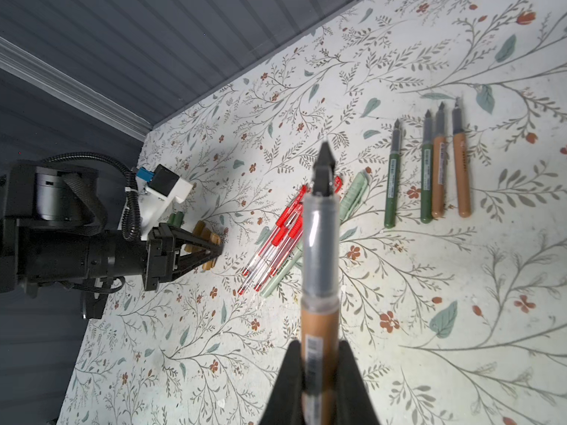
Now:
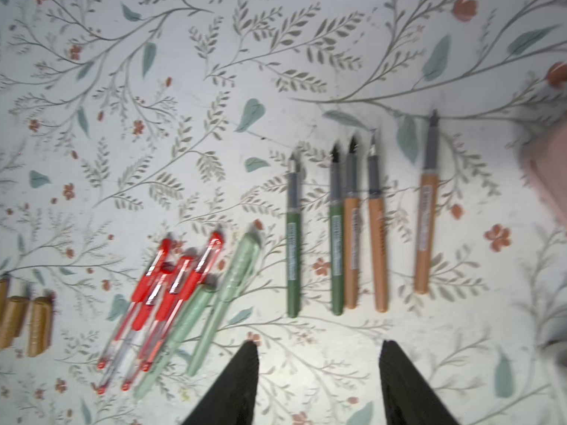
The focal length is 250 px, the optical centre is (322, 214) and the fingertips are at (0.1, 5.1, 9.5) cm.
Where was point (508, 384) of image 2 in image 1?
out of view
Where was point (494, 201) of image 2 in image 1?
[566, 125]
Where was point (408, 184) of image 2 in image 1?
[487, 126]
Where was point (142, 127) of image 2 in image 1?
[302, 126]
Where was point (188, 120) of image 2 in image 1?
[331, 117]
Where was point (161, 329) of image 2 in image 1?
[290, 244]
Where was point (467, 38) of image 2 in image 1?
[530, 32]
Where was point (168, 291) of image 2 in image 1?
[300, 216]
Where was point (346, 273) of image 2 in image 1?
[434, 188]
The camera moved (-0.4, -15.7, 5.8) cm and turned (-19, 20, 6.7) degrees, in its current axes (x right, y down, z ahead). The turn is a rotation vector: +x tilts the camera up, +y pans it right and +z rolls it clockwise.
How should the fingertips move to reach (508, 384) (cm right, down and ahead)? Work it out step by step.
In image 1: out of view, so can't triangulate
Estimated depth ≈ 17.5 cm
Right of the camera ≈ 13.1 cm
Down from the camera ≈ 11.2 cm
Offset = (right, down, depth) - fingertips = (13.1, 11.2, 17.5) - (0.1, 5.1, 9.5) = (13.0, 6.1, 8.0) cm
Is that point where the fingertips would close? no
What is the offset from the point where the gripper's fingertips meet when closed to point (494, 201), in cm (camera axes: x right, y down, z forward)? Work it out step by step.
In image 1: (566, 125)
Lens distortion: small
Without the rotation = (566, 125) rotated by (19, -20, -6.7) degrees = (447, 28)
Disparity in y = 28 - 201 = -173 px
Pixels from centre = 28 - 214 = -186 px
Depth = (focal length · move down - pixels from centre · move ahead) / disparity = (250 · (-15.7) - (-186) · 5.8) / (-173) = (-3925 - (-1078.8)) / (-173) = -2846.2 / (-173) = 16.5 cm
Right of the camera = (x - centre x) · depth / focal length = (494 - 322) · 16.5 / 250 = 11.4 cm
Down from the camera = (y - centre y) · depth / focal length = (201 - 214) · 16.5 / 250 = -0.9 cm
Offset = (right, down, depth) - fingertips = (11.4, -0.9, 16.5) - (0.1, 5.1, 9.5) = (11.3, -6.0, 7.0) cm
Is that point where the fingertips would close? no
